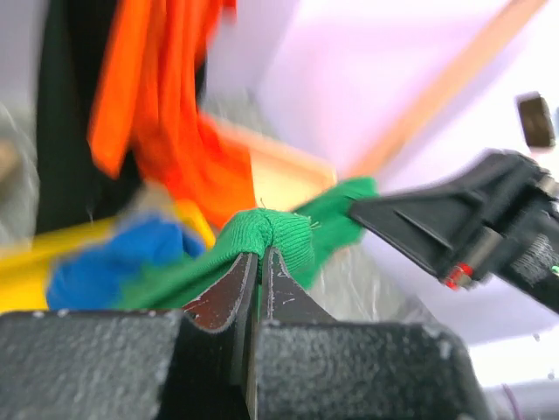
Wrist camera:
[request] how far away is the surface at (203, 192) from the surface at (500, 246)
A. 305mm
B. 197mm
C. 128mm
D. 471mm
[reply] D. 471mm
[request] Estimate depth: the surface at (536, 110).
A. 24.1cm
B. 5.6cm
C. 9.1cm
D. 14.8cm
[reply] A. 24.1cm
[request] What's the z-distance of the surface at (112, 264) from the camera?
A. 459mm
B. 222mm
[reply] A. 459mm
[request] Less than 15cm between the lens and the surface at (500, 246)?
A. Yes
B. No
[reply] B. No
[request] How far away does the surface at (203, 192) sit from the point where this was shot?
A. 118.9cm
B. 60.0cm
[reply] B. 60.0cm
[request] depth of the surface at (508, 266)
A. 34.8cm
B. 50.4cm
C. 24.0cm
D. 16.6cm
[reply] C. 24.0cm
